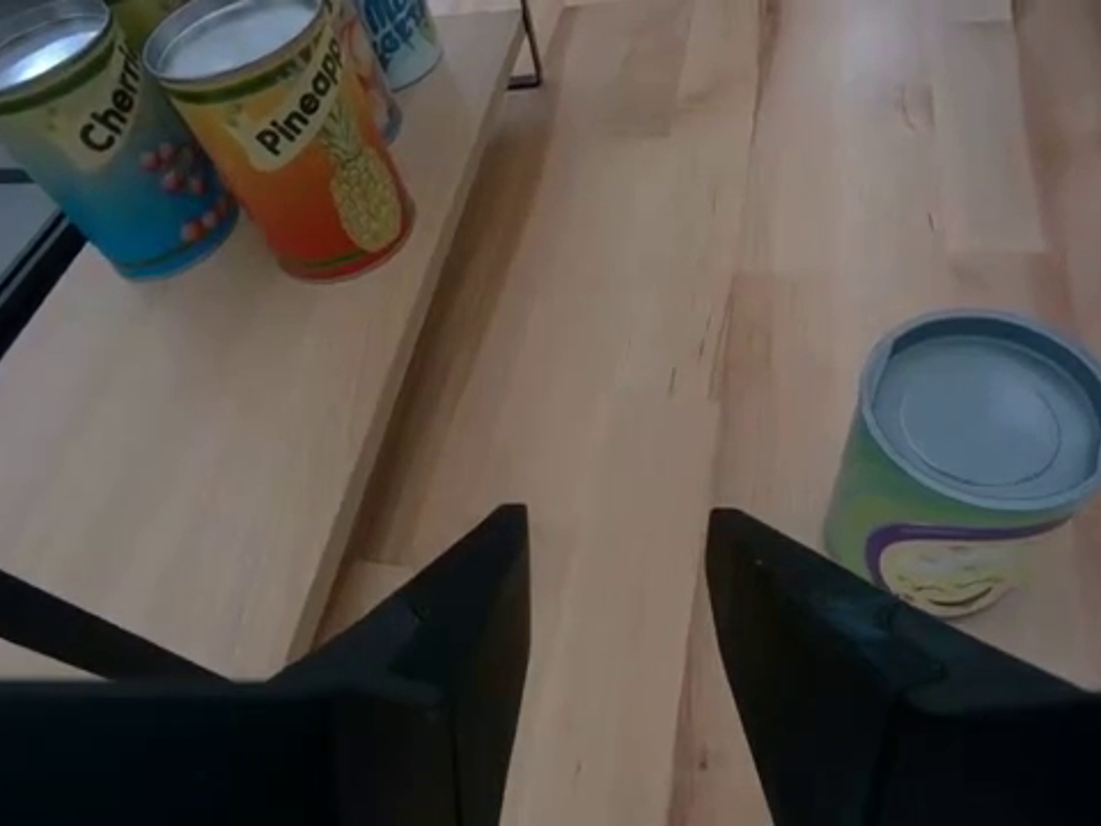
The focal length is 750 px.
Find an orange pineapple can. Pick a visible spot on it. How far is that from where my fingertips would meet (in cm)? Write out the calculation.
Where the fingertips would meet: at (633, 550), depth ≈ 11.0 cm
Orange pineapple can: at (246, 58), depth ≈ 25.4 cm
Forward = object depth − fingertip depth = 25.4 − 11.0 = 14.4 cm
Right of the fingertips ≈ -12.0 cm
Down from the fingertips ≈ -14.4 cm
Total distance = √(forward² + right² + down²) = √(14.4² + (-12.0)² + (-14.4)²) = 23.6 cm
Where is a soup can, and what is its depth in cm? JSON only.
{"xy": [404, 67], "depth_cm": 40.0}
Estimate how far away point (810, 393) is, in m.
0.307
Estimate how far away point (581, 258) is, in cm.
37.5
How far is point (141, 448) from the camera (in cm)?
29.1
